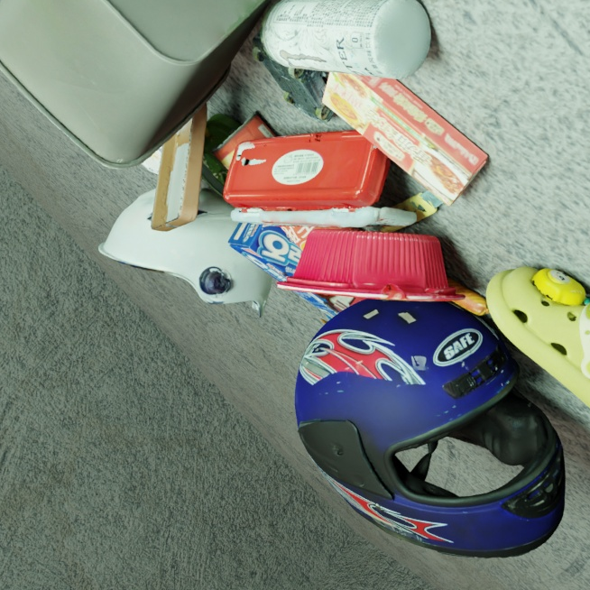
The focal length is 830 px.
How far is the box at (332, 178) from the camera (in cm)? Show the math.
Opposite edges: (231, 215), (416, 216)
Real span ~ 19.0 cm
Span in the image = sqrt((416 - 231)**2 + (216 - 215)**2) = 185 px
Distance = focal length * real span / span in the image = 830 * 19.0 / 185 = 85.2 cm
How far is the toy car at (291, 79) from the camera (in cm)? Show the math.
Opposite edges: (253, 38), (330, 119)
Real span ~ 10.4 cm
Span in the image = sqrt((330 - 253)**2 + (119 - 38)**2) = 112 px
Distance = focal length * real span / span in the image = 830 * 10.4 / 112 = 77.1 cm
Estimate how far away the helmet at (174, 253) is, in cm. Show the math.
Opposite edges: (119, 214), (272, 283)
Real span ~ 24.0 cm
Span in the image = sqrt((272 - 119)**2 + (283 - 214)**2) = 168 px
Distance = focal length * real span / span in the image = 830 * 24.0 / 168 = 118.6 cm
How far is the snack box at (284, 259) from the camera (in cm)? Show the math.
Opposite edges: (240, 223), (351, 305)
Real span ~ 17.6 cm
Span in the image = sqrt((351 - 240)**2 + (305 - 223)**2) = 138 px
Distance = focal length * real span / span in the image = 830 * 17.6 / 138 = 105.9 cm
